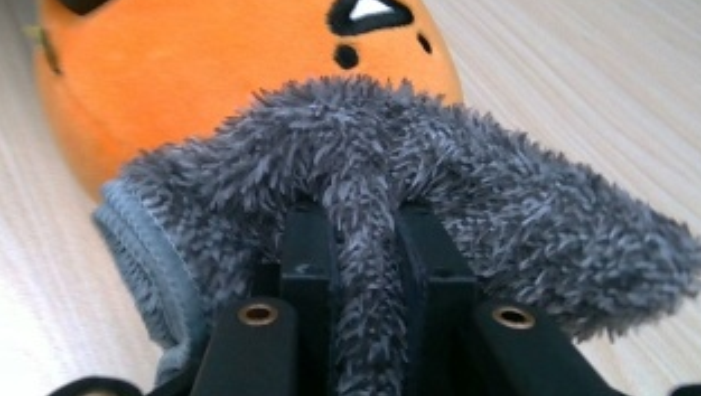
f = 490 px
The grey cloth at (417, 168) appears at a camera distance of 9.9 centimeters.
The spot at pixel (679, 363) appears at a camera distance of 19.6 centimeters.
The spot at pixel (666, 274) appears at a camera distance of 9.2 centimeters.
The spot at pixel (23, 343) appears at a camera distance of 14.0 centimeters.
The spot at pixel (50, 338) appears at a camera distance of 14.3 centimeters.
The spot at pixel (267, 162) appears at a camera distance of 9.4 centimeters.
